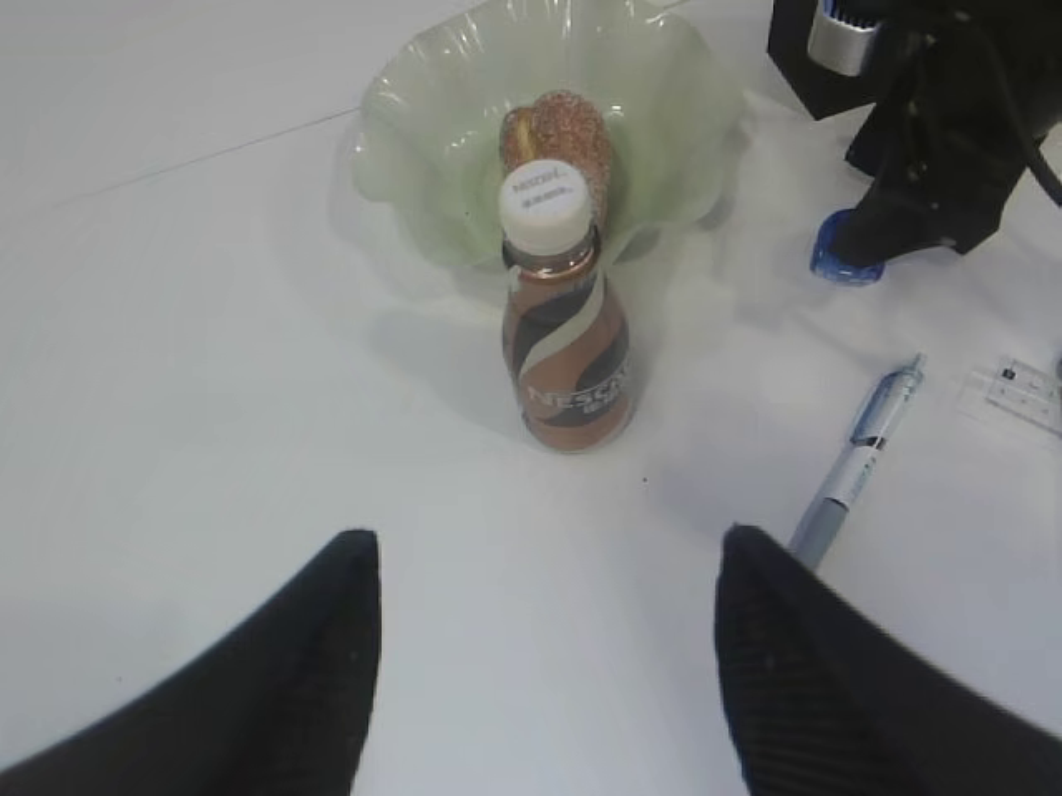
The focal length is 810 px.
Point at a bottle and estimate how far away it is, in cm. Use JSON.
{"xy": [566, 340], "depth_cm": 32.5}
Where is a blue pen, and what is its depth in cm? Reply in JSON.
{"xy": [886, 407], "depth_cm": 39.2}
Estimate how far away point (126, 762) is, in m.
0.065
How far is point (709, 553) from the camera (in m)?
0.374
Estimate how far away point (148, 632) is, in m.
0.388
